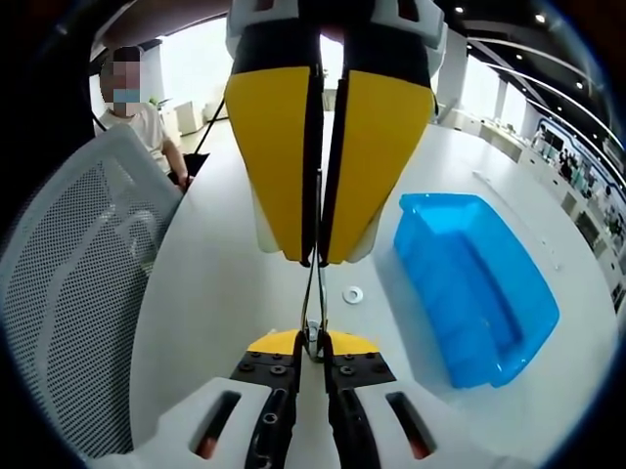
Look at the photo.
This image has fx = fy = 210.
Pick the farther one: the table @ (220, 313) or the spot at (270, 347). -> The table @ (220, 313)
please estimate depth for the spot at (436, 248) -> 12.7 centimetres
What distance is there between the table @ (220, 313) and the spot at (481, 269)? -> 25.4 centimetres
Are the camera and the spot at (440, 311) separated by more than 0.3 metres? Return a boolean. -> False
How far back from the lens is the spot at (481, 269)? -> 16.8 centimetres
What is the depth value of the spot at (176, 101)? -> 274.9 centimetres
